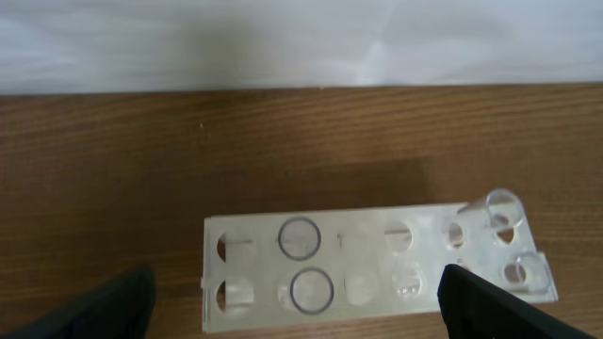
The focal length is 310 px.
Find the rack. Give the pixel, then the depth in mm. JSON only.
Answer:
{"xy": [366, 273], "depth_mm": 155}

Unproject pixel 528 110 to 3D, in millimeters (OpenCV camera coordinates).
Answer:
(239, -61, 310)

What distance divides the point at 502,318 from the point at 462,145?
0.26 m

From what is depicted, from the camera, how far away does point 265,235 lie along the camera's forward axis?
155 millimetres

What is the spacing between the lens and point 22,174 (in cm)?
24.6

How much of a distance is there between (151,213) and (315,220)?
0.492 feet

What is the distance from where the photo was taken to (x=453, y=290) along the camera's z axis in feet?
0.28

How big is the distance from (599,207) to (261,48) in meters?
0.34

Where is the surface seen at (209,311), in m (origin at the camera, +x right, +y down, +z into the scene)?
(-0.040, 0.066, 0.143)

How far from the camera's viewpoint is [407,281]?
155mm

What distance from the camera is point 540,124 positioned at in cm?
30.5

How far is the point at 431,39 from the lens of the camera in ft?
0.84

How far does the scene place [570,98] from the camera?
1.051ft

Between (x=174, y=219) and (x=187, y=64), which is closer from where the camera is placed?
(x=174, y=219)

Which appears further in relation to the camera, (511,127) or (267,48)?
(511,127)

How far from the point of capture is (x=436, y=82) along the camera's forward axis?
0.31m

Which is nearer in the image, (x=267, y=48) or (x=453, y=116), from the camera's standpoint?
(x=267, y=48)

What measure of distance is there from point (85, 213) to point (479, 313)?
0.876 feet
